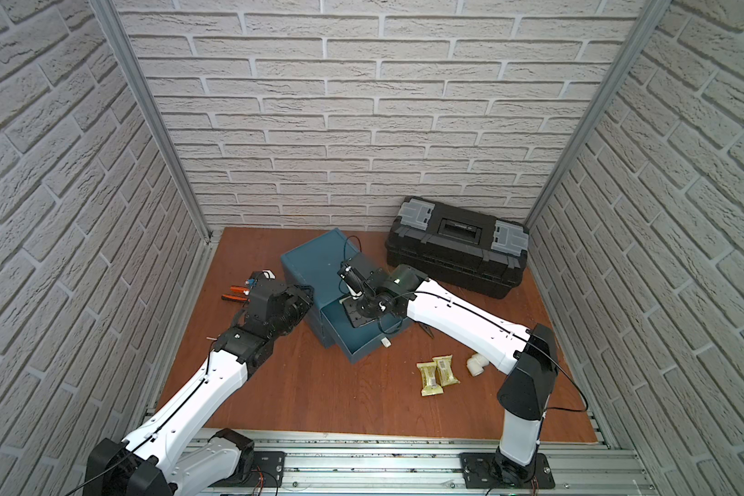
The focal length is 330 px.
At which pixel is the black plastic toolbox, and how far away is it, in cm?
(462, 247), 97.0 cm
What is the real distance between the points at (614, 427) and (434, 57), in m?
1.03
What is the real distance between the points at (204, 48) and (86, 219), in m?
0.48
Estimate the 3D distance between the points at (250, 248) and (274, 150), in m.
0.36
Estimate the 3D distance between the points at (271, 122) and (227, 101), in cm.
12.2
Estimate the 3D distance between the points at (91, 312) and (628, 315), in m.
1.22
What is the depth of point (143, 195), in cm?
88.7
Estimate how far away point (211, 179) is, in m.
1.09
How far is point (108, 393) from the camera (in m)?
0.77
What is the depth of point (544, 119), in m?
0.93
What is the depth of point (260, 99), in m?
0.89
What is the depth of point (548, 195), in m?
1.09
